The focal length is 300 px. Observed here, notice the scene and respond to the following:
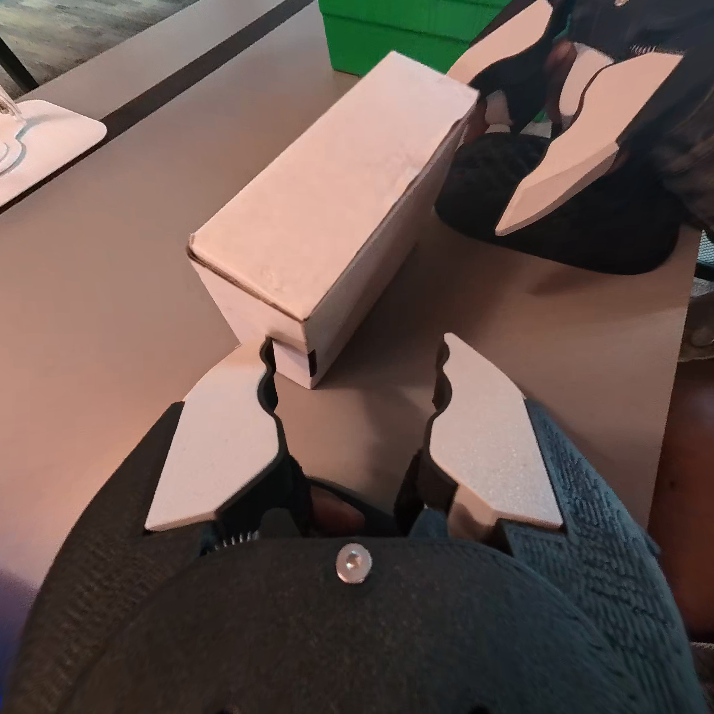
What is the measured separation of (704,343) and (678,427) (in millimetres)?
144

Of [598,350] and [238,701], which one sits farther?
[598,350]

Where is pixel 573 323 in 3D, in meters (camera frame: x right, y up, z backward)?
(0.153, 0.023, -0.211)

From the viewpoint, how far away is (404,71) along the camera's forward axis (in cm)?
14.9

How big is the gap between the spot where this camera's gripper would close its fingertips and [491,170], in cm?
21.9

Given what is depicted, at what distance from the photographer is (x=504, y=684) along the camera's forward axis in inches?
1.50

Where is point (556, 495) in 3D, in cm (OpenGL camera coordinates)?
(4.2, -2.9, -6.3)

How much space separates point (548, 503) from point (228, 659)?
0.062 m

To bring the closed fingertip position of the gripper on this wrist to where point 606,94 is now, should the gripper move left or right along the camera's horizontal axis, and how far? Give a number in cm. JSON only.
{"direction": "right", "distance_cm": 11.5}

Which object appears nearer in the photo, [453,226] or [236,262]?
[236,262]

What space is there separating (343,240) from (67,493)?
219 millimetres

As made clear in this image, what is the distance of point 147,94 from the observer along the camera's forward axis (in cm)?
37.8

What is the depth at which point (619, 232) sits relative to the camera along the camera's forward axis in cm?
21.8

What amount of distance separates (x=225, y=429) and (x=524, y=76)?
240 mm

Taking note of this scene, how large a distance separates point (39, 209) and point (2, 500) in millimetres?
273

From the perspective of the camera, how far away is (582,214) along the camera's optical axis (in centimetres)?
22.6

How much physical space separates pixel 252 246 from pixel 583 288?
0.237m

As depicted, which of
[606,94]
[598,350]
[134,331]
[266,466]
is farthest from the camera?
[134,331]

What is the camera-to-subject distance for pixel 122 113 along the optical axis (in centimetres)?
36.1

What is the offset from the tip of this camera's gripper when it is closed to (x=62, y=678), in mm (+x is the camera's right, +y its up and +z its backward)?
(-40, -54, 102)

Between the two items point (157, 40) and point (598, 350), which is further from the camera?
point (157, 40)

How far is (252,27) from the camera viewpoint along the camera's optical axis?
17.72 inches

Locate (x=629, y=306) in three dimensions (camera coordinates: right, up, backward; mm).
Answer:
(195, 36, -215)

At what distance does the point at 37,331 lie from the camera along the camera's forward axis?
9.05 inches

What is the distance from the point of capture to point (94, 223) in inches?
11.00

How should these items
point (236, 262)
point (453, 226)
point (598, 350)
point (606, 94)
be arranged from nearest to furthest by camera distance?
point (236, 262), point (606, 94), point (598, 350), point (453, 226)

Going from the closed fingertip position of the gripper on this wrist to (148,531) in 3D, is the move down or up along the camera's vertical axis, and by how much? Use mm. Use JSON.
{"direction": "down", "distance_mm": 43}
